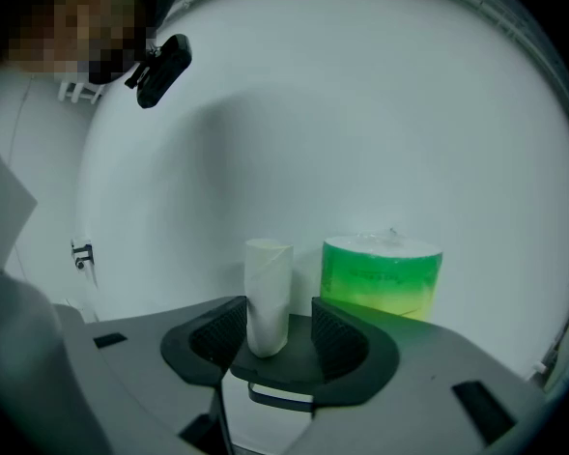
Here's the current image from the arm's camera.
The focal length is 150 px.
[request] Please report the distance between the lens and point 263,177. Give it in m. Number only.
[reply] 0.172
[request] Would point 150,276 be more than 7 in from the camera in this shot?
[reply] Yes.
